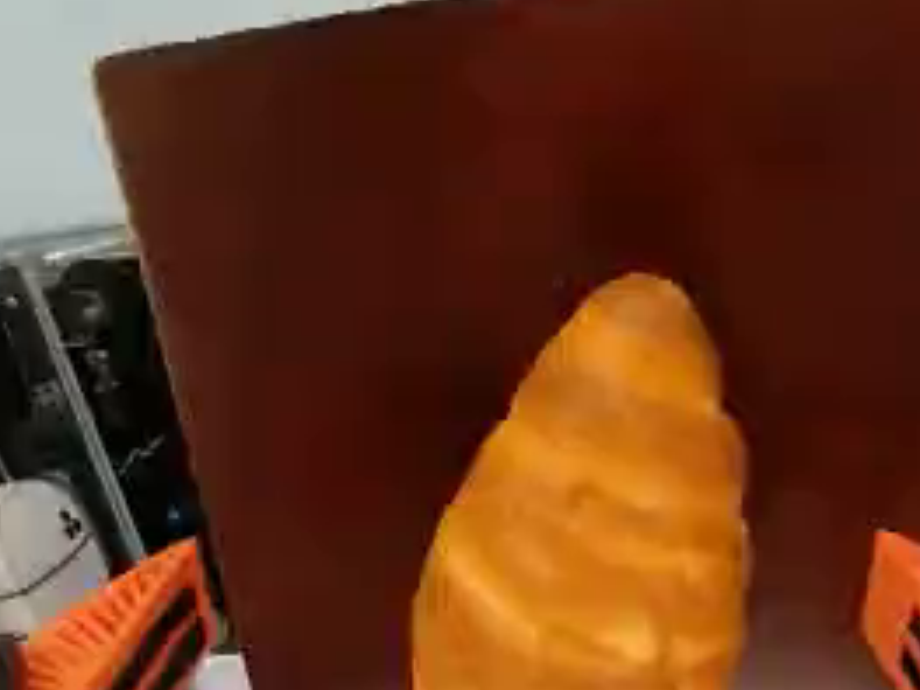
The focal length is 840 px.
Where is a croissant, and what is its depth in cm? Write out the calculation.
Position in the image: (578, 611)
Opposite edges: (425, 576), (746, 576)
Size in the image = 746 - 425 = 321 px
Actual size ≈ 6.3 cm
Distance from the camera = focal length * actual size / size in the image = 840 * 6.3 / 321 = 16.5 cm
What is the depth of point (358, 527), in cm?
20.1
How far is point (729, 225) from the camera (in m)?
0.173
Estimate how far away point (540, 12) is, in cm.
16.5
